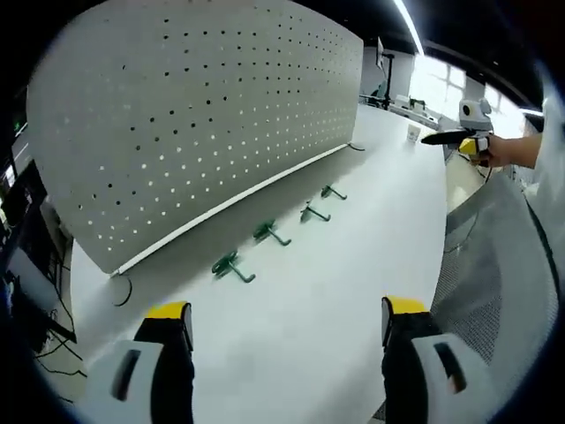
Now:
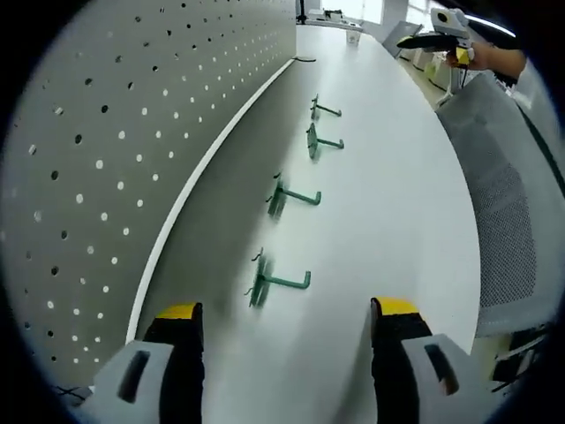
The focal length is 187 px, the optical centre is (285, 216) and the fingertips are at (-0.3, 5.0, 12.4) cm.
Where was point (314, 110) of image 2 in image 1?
[326, 190]
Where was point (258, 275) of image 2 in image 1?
[227, 261]
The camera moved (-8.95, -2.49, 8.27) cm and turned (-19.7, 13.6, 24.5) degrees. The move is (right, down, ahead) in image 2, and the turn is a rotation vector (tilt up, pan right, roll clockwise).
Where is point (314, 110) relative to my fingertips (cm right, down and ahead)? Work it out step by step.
Same point in image 1: (326, 190)
Lens distortion: noticeable, but triangulation still works here
Corrected for the turn = (326, 190) rotated by (19.7, -13.6, -24.5) degrees = (253, 114)
Shift in x = 253 − 314 = -61 px
Pixels from centre = 253 − 285 = -32 px
Depth = (focal length × move right − pixels from centre × move ahead) / shift = (187 × (-8.95) − (-32) × 8.27) / (-61) = (-1673.65 − (-264.64)) / (-61) = -1409.01 / (-61) = 23.1 cm
Right of the camera ≈ 4.1 cm
Down from the camera ≈ -14.8 cm
Offset = (right, down, depth) − fingertips = (4.1, -14.8, 23.1) − (-0.3, 5.0, 12.4) = (4.4, -19.8, 10.7) cm
Between the fingers? no
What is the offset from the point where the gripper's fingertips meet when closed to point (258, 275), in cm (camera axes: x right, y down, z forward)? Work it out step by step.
Same point in image 1: (227, 261)
Lens distortion: small
Corrected for the turn = (227, 261) rotated by (19.7, -13.6, -24.5) degrees = (191, 229)
Shift in x = 191 − 258 = -67 px
Pixels from centre = 191 − 285 = -94 px
Depth = (focal length × move right − pixels from centre × move ahead) / shift = (187 × (-8.95) − (-94) × 8.27) / (-67) = (-1673.65 − (-777.38)) / (-67) = -896.27 / (-67) = 13.4 cm
Right of the camera ≈ -2.0 cm
Down from the camera ≈ 4.4 cm
Offset = (right, down, depth) − fingertips = (-2.0, 4.4, 13.4) − (-0.3, 5.0, 12.4) = (-1.7, -0.6, 1.0) cm
Between the fingers? maybe
